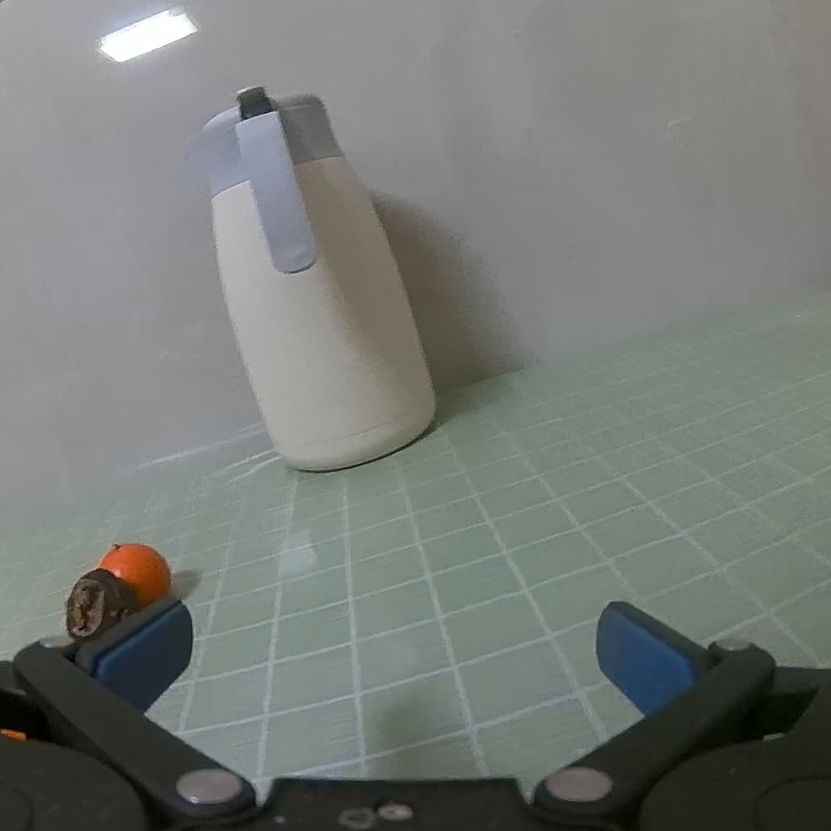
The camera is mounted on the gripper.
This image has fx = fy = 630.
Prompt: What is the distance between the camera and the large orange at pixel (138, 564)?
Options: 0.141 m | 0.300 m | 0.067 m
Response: 0.300 m

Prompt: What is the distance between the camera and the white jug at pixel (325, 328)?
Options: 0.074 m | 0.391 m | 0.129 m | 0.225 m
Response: 0.391 m

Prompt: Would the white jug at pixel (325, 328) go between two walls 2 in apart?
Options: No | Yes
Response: No

